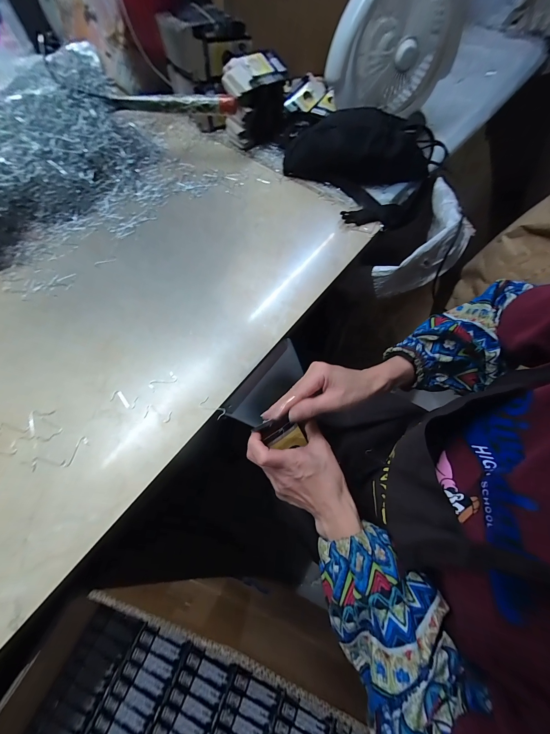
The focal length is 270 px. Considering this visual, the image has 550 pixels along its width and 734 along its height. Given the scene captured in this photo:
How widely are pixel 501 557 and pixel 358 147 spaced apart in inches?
23.00

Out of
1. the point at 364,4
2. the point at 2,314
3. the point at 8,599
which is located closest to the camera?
the point at 8,599

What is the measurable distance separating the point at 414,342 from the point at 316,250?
239 millimetres

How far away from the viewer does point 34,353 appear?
37.1 centimetres

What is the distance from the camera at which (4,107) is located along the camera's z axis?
40.0cm

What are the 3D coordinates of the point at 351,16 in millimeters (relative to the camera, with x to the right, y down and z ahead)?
(138, -635, 483)

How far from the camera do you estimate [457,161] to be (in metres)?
1.04

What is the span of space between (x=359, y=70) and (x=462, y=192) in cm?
96.8

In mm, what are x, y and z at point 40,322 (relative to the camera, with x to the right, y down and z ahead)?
(-345, -66, 392)

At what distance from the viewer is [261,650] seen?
317 mm

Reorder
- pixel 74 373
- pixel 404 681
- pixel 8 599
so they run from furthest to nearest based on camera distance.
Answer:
pixel 74 373
pixel 8 599
pixel 404 681

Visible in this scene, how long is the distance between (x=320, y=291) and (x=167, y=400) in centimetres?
28.5

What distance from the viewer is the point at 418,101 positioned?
1.872ft

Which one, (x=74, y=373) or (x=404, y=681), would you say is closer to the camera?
(x=404, y=681)

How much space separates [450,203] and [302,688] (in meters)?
0.78

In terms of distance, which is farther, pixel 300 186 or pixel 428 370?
pixel 300 186

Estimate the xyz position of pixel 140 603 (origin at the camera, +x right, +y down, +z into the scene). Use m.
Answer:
(-0.160, 0.282, 0.318)

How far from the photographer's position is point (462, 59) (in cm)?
69.2

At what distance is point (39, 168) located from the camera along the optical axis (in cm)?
42.0

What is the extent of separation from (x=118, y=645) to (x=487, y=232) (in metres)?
1.95

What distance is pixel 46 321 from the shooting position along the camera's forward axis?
39.1 cm

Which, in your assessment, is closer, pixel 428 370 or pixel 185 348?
pixel 428 370

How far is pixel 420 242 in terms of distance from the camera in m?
0.65
